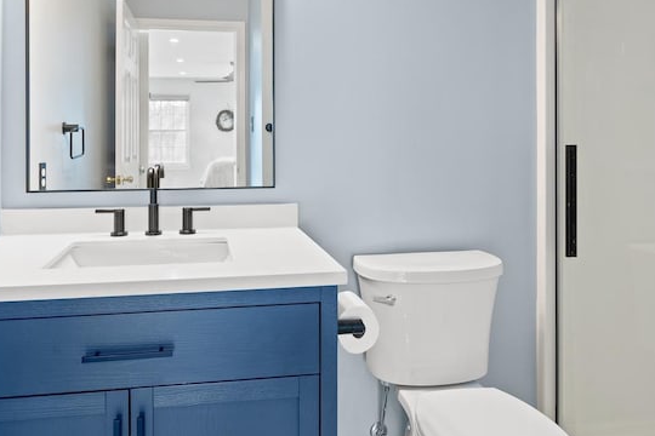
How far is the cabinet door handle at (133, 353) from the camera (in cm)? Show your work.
Endpoints: (82, 356), (173, 349)
Real size ≈ 19.1 cm
Size in the image = √((173 − 82)² + (356 − 349)²) = 91 px
Focal length ≈ 600 px
Depth = focal length × real size ÷ size in the image = 600 × 19.1 ÷ 91 = 125.9 cm
